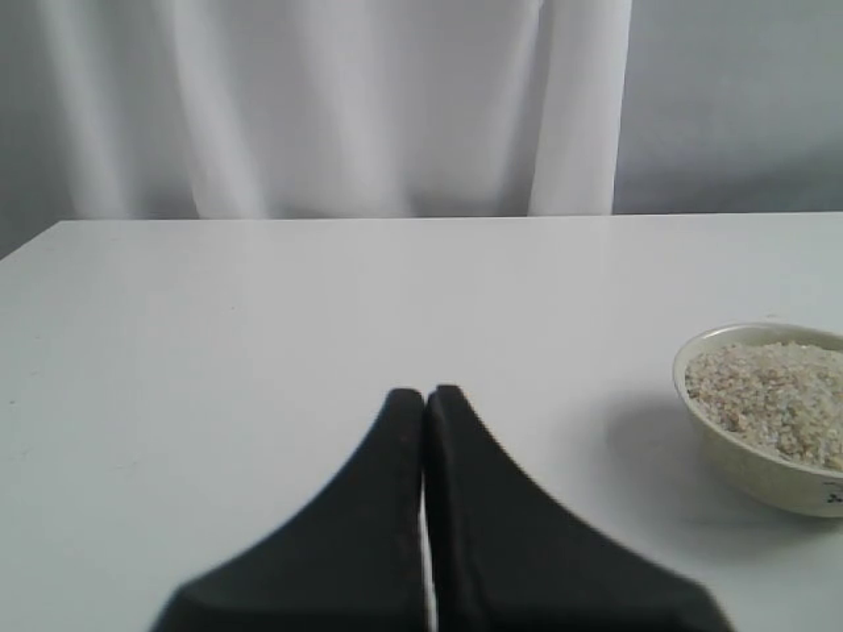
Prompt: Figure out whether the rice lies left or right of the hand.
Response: right

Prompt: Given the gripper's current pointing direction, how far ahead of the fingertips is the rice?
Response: 8 in

